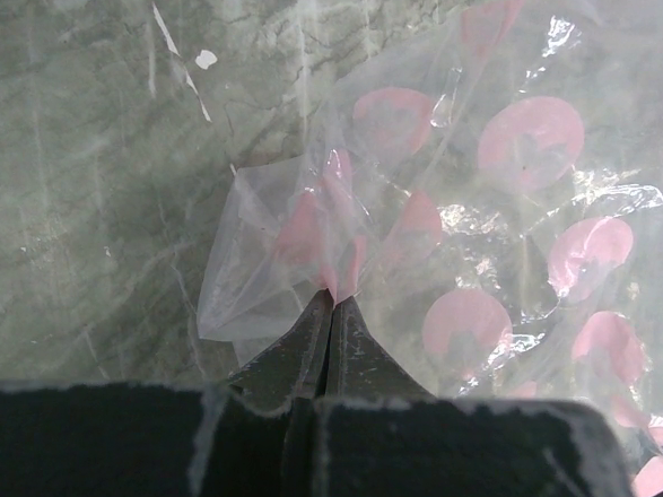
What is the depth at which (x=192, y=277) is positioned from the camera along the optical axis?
0.171 meters

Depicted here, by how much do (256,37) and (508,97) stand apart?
0.373ft

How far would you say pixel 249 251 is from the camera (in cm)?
17.3

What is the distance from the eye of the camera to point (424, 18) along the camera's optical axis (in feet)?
0.675

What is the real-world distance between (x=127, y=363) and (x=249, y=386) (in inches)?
4.00

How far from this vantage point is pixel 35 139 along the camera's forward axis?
153 mm

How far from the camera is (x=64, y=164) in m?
0.156

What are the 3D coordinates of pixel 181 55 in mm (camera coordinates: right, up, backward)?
(-51, 66, -169)

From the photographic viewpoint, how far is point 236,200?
0.175 meters

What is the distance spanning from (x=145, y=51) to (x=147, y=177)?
0.042m

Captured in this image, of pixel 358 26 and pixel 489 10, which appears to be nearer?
pixel 358 26

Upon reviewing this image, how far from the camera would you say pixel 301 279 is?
169 mm

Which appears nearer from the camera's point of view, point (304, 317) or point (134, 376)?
point (304, 317)

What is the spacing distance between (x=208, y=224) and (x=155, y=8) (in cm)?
7.4

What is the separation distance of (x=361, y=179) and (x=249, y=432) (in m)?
0.154

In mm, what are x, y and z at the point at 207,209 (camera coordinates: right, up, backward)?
(-43, 14, -173)

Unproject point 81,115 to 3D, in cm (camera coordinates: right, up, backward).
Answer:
(-7.9, 4.2, -15.8)

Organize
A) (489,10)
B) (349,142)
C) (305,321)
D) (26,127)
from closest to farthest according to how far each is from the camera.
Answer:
(305,321)
(26,127)
(349,142)
(489,10)

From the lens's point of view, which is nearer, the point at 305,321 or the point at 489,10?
the point at 305,321

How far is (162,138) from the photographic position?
0.167 m

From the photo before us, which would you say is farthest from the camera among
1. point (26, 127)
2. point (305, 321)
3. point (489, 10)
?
point (489, 10)

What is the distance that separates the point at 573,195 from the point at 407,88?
98mm

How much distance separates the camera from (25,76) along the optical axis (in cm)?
15.2
